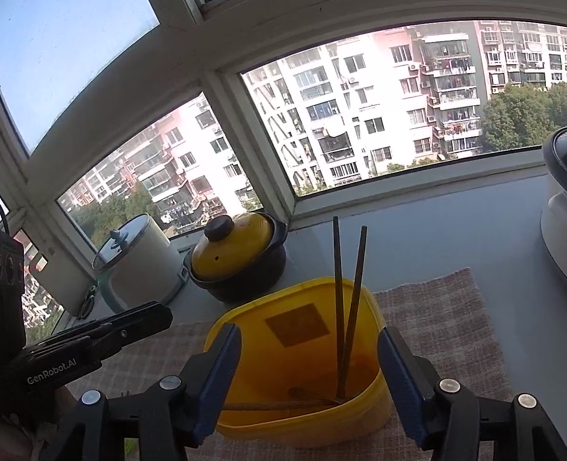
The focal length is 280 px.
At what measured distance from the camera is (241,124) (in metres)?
0.472

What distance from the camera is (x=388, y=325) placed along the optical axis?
1.032ft

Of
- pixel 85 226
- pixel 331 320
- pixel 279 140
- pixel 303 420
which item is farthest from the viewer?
pixel 85 226

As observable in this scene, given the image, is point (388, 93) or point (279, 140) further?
point (279, 140)

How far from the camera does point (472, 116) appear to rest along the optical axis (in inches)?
16.74

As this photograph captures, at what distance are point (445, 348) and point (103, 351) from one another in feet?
1.049

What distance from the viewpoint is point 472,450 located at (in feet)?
0.132

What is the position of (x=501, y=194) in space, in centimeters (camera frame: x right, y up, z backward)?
(39.3, 7.6, -40.5)

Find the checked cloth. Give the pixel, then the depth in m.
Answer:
(433, 325), 0.287 m

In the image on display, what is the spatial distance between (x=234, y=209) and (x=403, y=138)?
0.393 m

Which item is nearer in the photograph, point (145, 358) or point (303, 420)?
point (303, 420)

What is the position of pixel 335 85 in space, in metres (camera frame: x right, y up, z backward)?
(0.085, 0.254, -0.445)

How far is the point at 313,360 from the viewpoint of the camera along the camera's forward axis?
28.4 cm

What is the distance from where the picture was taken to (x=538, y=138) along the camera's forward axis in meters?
0.403

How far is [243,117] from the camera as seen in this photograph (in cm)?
46.4

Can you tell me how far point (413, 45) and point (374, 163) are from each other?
0.804 feet

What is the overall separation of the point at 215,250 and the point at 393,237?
0.283 metres

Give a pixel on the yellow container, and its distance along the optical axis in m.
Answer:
(304, 376), 0.297 m

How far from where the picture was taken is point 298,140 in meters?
0.519
